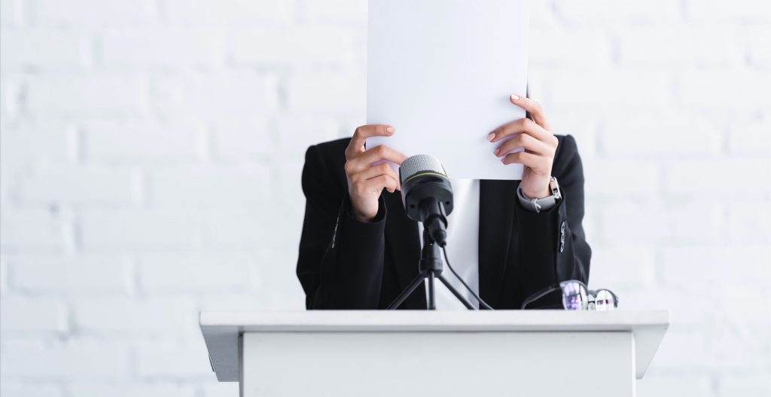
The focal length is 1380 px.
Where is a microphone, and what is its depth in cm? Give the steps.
Pixel: (427, 194)
Endpoints: (415, 155), (443, 246)
Apparent size = √((443 − 415)² + (246 − 155)²) = 95 px
True size ≈ 11.4 cm
Distance = focal length × true size ÷ apparent size = 1380 × 11.4 ÷ 95 = 165.6 cm
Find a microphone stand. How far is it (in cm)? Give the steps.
Pixel: (429, 273)
Endpoints: (427, 230), (428, 309)
Apparent size = √((428 − 427)² + (309 − 230)²) = 79 px
True size ≈ 9.4 cm
Distance = focal length × true size ÷ apparent size = 1380 × 9.4 ÷ 79 = 164.2 cm
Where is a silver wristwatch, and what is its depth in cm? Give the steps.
Pixel: (543, 201)
Endpoints: (520, 203), (561, 193)
Apparent size = √((561 − 520)² + (203 − 193)²) = 42 px
True size ≈ 6.3 cm
Distance = focal length × true size ÷ apparent size = 1380 × 6.3 ÷ 42 = 207.0 cm
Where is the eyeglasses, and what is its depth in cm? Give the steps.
Pixel: (578, 297)
Endpoints: (527, 297), (617, 300)
Apparent size = √((617 − 527)² + (300 − 297)²) = 90 px
True size ≈ 10.7 cm
Distance = focal length × true size ÷ apparent size = 1380 × 10.7 ÷ 90 = 164.1 cm
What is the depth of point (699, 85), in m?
2.688
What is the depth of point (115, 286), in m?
2.585
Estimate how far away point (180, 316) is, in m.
2.582
